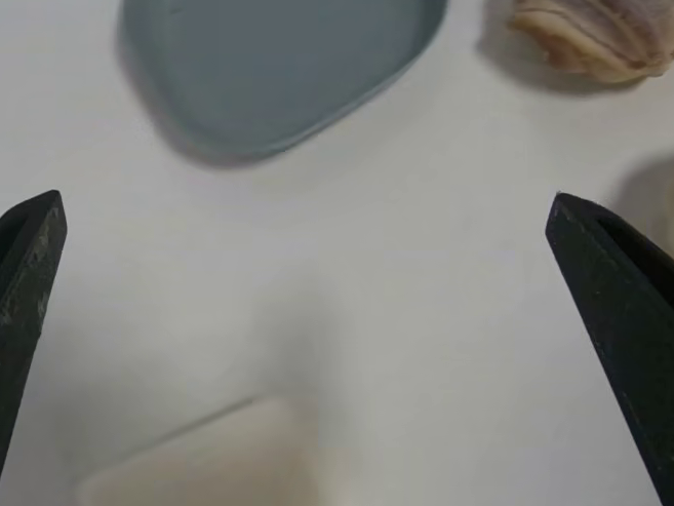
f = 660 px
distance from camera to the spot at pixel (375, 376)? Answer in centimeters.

25.6 centimeters, roughly.

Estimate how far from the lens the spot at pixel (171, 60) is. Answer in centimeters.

The spot at pixel (171, 60) sits about 30.7 centimeters away.

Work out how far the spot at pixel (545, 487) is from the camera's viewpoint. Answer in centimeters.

I'd say 23.6 centimeters.

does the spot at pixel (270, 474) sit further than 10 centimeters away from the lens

Yes

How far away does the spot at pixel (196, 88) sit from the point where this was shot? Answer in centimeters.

The camera is 30.3 centimeters from the spot at pixel (196, 88).

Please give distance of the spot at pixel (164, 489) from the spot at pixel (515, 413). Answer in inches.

Just about 5.0 inches.

